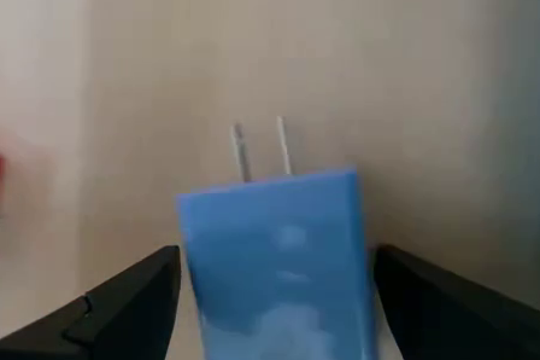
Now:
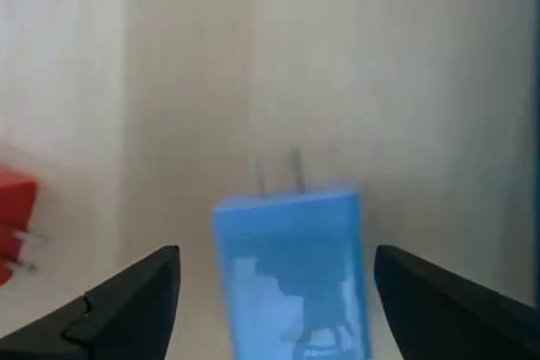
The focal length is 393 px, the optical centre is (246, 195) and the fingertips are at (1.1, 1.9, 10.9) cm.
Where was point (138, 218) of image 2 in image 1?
[99, 203]
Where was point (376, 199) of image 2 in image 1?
[380, 187]
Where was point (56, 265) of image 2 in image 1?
[14, 249]
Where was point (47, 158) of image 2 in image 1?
[13, 136]
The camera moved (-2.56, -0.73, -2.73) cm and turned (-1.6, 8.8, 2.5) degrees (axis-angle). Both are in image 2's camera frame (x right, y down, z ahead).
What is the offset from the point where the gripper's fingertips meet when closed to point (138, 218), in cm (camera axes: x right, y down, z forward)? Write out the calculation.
In image 1: (99, 203)
Lens distortion: small
With the camera's turn undone = (99, 203) rotated by (1.6, -8.8, -2.5) degrees = (26, 200)
Shift in x = 26 - 138 = -112 px
Pixels from centre = 26 - 246 = -220 px
Depth = (focal length * move right - pixels from centre * move ahead) / shift = (393 * (-2.56) - (-220) * (-2.73)) / (-112) = (-1006.08 - 600.6) / (-112) = -1606.68 / (-112) = 14.3 cm
Right of the camera = (x - centre x) * depth / focal length = (138 - 246) * 14.3 / 393 = -3.9 cm
Down from the camera = (y - centre y) * depth / focal length = (218 - 195) * 14.3 / 393 = 0.8 cm
Offset = (right, down, depth) - fingertips = (-3.9, 0.8, 14.3) - (1.1, 1.9, 10.9) = (-5.0, -1.1, 3.4) cm
Would closing now pinch that exact spot? no
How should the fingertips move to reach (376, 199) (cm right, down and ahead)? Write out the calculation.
In image 1: (380, 187)
Lens distortion: small
With the camera's turn undone = (380, 187) rotated by (1.6, -8.8, -2.5) degrees = (315, 172)
Shift in x = 315 - 376 = -61 px
Pixels from centre = 315 - 246 = 69 px
Depth = (focal length * move right - pixels from centre * move ahead) / shift = (393 * (-2.56) - 69 * (-2.73)) / (-61) = (-1006.08 - (-188.37)) / (-61) = -817.71 / (-61) = 13.4 cm
Right of the camera = (x - centre x) * depth / focal length = (376 - 246) * 13.4 / 393 = 4.4 cm
Down from the camera = (y - centre y) * depth / focal length = (199 - 195) * 13.4 / 393 = 0.1 cm
Offset = (right, down, depth) - fingertips = (4.4, 0.1, 13.4) - (1.1, 1.9, 10.9) = (3.3, -1.8, 2.5) cm
Would closing now pinch that exact spot? no
